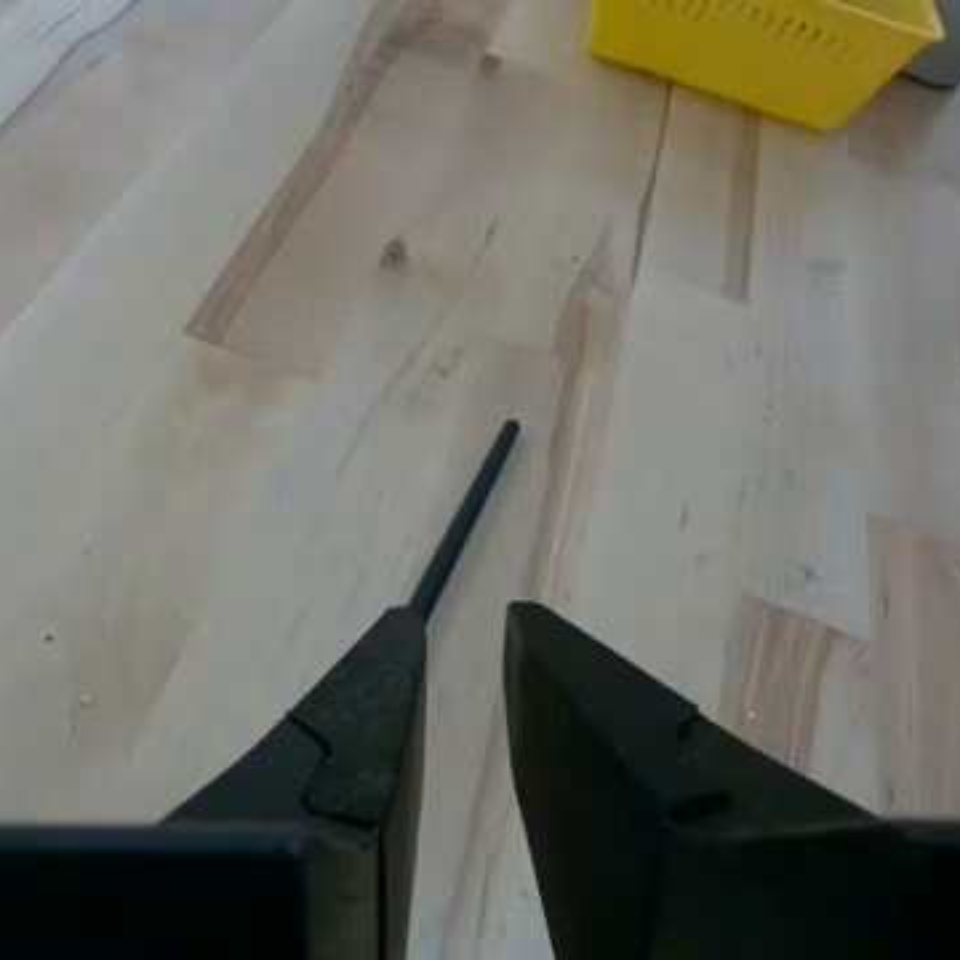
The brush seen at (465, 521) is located 12.6 centimetres from the end effector's fingertips.
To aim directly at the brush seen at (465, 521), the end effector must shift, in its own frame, down.
